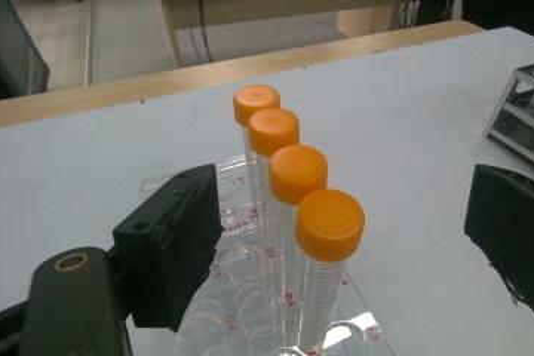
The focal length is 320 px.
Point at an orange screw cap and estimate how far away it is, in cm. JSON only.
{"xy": [255, 97], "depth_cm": 14.1}
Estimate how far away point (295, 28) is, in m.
2.291
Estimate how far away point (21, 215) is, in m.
0.238
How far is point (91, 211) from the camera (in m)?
0.243
